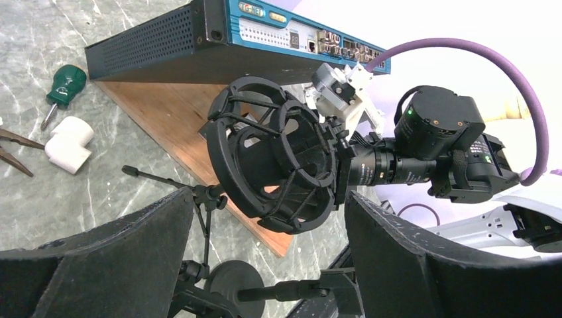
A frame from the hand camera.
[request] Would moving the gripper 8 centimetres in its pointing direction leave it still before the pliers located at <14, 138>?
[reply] Yes.
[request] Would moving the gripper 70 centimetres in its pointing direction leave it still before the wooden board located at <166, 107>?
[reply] No.
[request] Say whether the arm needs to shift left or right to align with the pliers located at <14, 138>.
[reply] Left.
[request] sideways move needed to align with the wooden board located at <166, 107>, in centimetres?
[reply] 18.8 centimetres left.
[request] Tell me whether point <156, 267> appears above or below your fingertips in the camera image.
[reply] Below.
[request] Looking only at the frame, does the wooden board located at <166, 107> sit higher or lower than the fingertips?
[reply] Higher.
